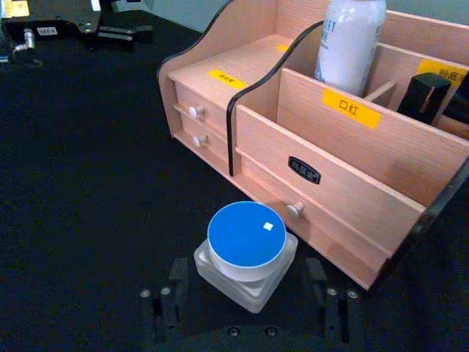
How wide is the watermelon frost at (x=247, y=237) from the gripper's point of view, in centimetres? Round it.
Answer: 7 centimetres
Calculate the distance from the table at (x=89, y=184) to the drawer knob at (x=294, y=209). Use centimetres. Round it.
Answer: 22 centimetres
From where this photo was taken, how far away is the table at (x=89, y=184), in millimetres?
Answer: 314 millimetres
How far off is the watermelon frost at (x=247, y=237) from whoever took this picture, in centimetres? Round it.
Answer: 19 centimetres
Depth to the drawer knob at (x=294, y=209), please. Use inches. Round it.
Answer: 10 inches
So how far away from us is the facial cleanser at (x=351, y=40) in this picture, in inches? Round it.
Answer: 9 inches
